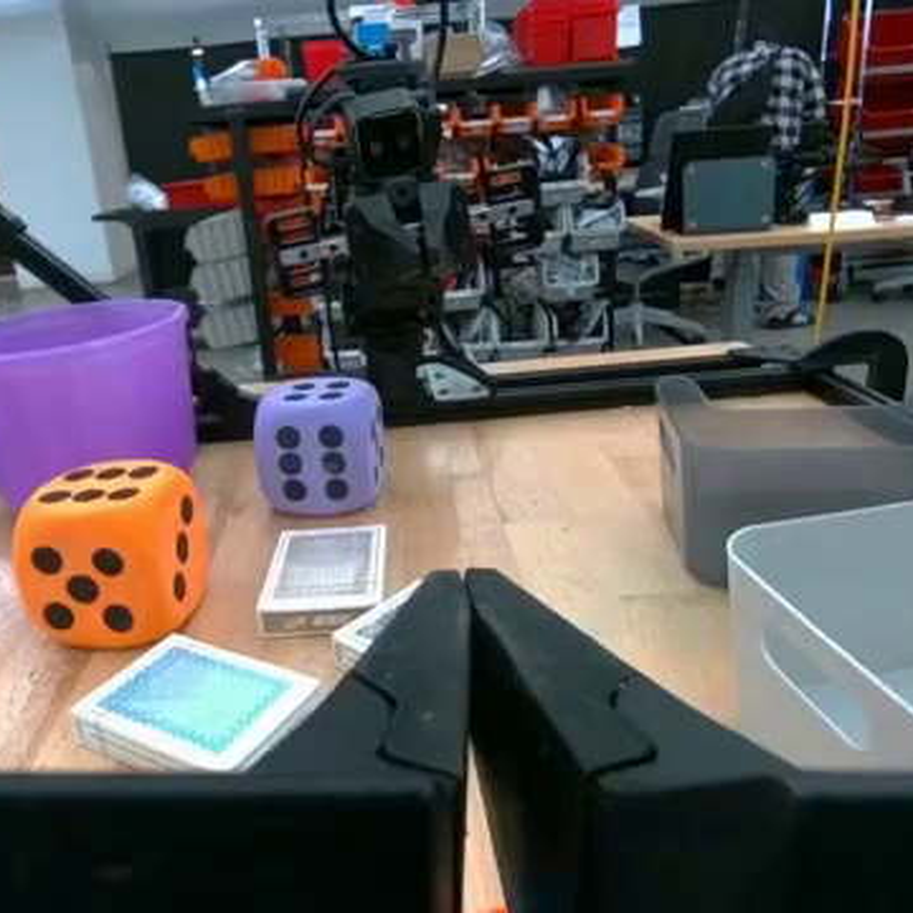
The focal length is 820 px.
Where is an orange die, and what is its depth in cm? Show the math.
Location: (107, 556)
Edge pixels: (13, 554), (206, 554)
Apparent size = 206 - 13 = 193 px
Physical size ≈ 10.2 cm
Distance = focal length × physical size / apparent size = 820 × 10.2 / 193 = 43.3 cm
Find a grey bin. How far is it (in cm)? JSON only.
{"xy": [762, 465], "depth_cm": 41.3}
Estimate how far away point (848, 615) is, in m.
0.348
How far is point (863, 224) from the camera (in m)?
2.235
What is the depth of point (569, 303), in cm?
241.5
